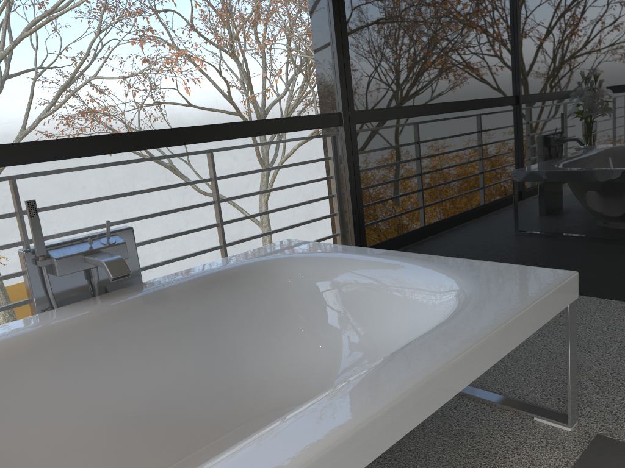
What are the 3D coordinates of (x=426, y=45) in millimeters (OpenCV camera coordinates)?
(664, -1070, 3156)

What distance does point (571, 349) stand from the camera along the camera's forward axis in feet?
5.42

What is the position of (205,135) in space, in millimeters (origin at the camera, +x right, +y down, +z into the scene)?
(-577, -502, 2917)

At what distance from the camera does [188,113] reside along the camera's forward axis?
4.53 metres

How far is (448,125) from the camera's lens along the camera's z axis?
3162mm

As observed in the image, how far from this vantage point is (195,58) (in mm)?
13502

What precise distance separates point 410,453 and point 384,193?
215cm

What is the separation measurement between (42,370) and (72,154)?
1137 mm

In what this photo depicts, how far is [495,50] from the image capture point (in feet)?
9.44

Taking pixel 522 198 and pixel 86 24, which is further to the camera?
pixel 86 24

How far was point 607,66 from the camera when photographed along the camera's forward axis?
8.26 ft

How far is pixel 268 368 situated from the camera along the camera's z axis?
2.06 m

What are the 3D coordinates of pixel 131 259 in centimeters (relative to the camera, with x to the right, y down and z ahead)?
(-70, 12, 209)

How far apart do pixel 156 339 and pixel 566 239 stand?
2.11 m

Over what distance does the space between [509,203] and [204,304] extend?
1.83 metres

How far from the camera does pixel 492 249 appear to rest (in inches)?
123

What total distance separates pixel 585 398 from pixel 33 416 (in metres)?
1.78

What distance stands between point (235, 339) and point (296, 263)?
0.39m

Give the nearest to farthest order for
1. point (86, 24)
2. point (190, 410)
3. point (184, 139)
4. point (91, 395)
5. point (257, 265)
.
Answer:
point (91, 395), point (190, 410), point (257, 265), point (184, 139), point (86, 24)

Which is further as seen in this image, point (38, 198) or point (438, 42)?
point (38, 198)

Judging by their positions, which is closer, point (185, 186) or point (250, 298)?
point (250, 298)

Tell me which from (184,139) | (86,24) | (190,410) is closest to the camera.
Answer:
(190,410)

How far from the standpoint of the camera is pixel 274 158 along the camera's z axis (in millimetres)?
18702
